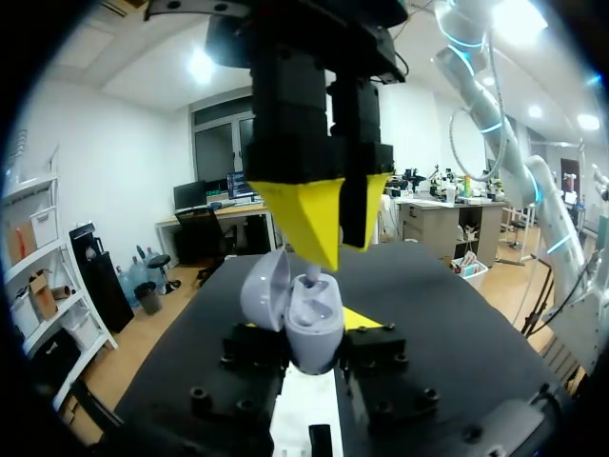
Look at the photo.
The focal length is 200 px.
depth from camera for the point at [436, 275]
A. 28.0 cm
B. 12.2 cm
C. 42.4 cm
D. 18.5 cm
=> C
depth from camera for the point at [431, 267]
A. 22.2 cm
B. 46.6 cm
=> B
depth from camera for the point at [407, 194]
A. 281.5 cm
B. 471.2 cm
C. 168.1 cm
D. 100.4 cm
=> C
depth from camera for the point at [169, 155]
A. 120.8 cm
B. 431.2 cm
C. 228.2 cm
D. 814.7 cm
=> C
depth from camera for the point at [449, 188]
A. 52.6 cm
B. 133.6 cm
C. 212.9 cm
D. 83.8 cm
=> B
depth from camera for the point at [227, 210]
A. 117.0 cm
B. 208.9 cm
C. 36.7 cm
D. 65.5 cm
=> B
